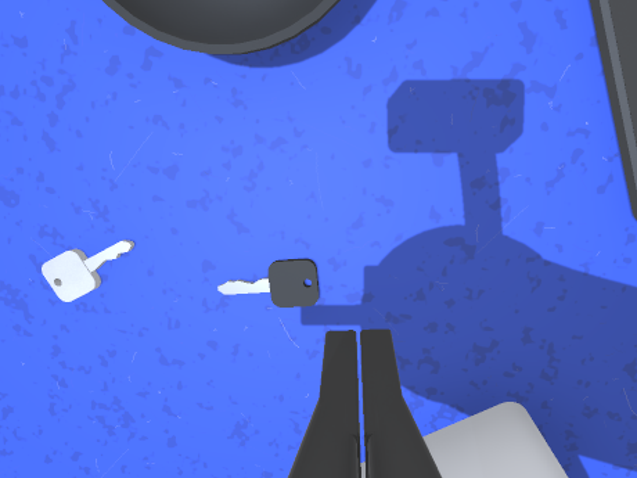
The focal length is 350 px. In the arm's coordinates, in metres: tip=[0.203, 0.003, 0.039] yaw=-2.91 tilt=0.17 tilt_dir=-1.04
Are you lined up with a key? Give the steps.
Key: pixel (283, 283)
Going straight down, the gripper lands at: (362, 287)
Error right in the picture ≈ -0.036 m
Error up in the picture ≈ 0.003 m
Picture right, in the arm's axes = (cos(yaw), sin(yaw)) = (cos(-2.91), sin(-2.91)) = (-0.973, -0.230)
Picture up, in the arm's axes = (-sin(yaw), cos(yaw)) = (0.230, -0.973)
Move = error right × picture right + error up × picture up = -0.036 × (-0.973, -0.230) + 0.003 × (0.230, -0.973) = (0.036, 0.005) m
New position = tip + move = (0.203, 0.003) + (0.036, 0.005) = (0.239, 0.008) m
Length of the move = √(0.036² + 0.005²) = 0.036 m
Lined up (within 0.02 m)? 0.036 ≥ 0.02, so no
